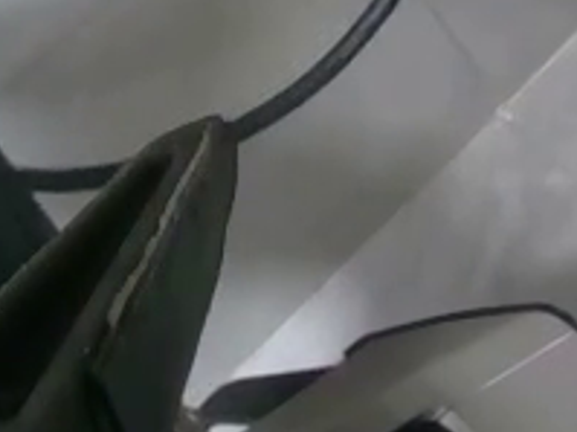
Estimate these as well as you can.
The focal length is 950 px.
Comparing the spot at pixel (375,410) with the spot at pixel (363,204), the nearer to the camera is the spot at pixel (375,410).
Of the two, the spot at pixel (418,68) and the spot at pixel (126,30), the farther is the spot at pixel (418,68).
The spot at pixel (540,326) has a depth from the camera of 82.9 cm.
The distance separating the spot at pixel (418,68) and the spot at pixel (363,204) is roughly 15.9 cm.
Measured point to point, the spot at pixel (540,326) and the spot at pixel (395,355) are 13.1 cm apart.
